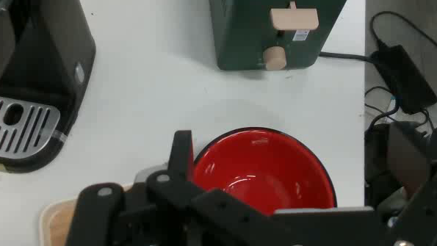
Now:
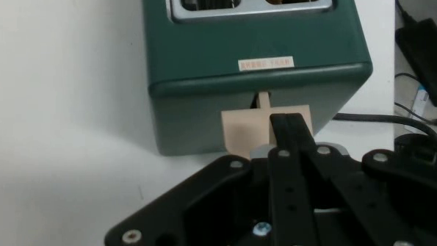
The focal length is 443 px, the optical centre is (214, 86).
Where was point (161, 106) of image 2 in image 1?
[239, 6]
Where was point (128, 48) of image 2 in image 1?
[195, 10]
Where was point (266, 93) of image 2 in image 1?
[293, 1]
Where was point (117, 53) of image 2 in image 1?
[188, 13]
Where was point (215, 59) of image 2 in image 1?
out of view
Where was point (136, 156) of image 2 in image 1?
[202, 71]
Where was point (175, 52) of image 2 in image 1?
out of view
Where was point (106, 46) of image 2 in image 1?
[181, 8]
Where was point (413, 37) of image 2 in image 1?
[386, 58]
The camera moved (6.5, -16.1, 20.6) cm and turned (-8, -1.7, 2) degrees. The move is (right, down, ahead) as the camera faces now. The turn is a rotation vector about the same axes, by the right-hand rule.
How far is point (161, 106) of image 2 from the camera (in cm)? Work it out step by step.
Match in image 1: (239, 6)
Lens distortion: small
With the camera's turn undone = (239, 6) rotated by (8, 1.7, -2) degrees = (249, -61)
Disparity in y = -61 - 106 = -167 px
Pixels from centre = -61 - 86 = -147 px
Depth = (focal length · move down - pixels from centre · move ahead) / disparity = (443 · (-16.1) - (-147) · 20.6) / (-167) = (-7132.3 - (-3028.2)) / (-167) = -4104.1 / (-167) = 24.6 cm
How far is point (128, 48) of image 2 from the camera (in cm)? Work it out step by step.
Match in image 1: (195, 10)
Lens distortion: small
With the camera's turn undone = (195, 10) rotated by (8, 1.7, -2) degrees = (204, -55)
Disparity in y = -55 - 48 = -103 px
Pixels from centre = -55 - 86 = -141 px
Depth = (focal length · move down - pixels from centre · move ahead) / disparity = (443 · (-16.1) - (-141) · 20.6) / (-103) = (-7132.3 - (-2904.6)) / (-103) = -4227.7 / (-103) = 41.0 cm
